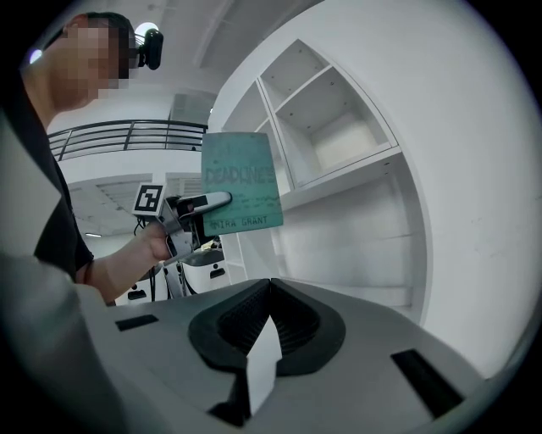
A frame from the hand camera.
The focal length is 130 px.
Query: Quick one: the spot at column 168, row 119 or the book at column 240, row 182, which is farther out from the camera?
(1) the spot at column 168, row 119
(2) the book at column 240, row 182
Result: 1
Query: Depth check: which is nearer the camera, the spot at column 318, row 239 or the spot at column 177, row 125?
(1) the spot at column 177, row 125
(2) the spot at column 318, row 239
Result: 2
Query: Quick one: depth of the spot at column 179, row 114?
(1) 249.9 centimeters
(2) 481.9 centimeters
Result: 1
